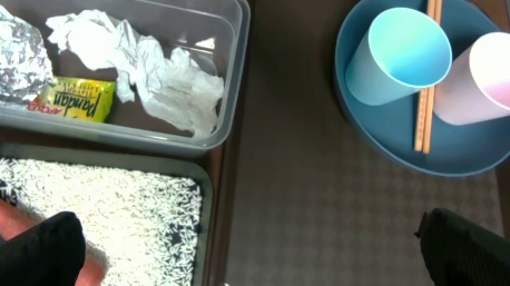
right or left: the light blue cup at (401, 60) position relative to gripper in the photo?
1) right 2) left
1

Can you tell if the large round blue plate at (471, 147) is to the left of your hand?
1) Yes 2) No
2

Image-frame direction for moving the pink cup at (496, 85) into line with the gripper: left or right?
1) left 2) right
1

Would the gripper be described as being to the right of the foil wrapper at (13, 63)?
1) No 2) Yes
2

